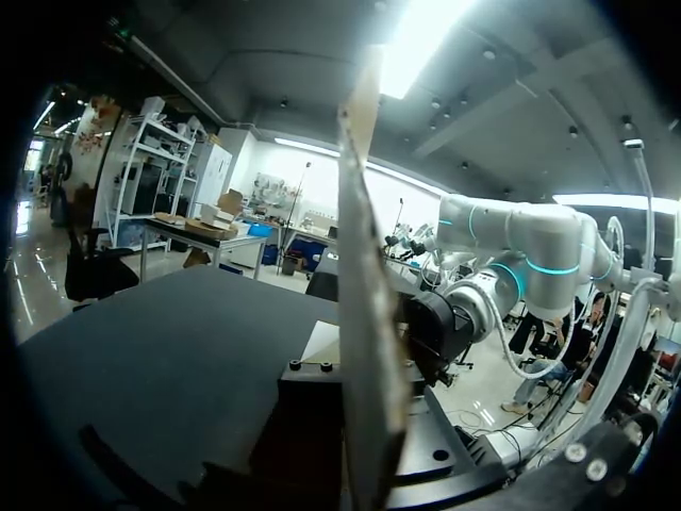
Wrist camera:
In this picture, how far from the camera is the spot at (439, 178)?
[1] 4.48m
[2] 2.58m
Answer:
[1]
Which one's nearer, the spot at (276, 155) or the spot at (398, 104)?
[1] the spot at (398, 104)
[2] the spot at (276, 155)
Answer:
[1]
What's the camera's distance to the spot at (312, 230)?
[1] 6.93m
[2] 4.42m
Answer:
[2]
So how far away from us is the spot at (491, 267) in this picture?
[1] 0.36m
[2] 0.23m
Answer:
[1]
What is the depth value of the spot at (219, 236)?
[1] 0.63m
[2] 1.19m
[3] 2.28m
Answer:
[2]
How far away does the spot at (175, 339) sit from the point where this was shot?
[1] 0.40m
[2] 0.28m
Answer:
[2]
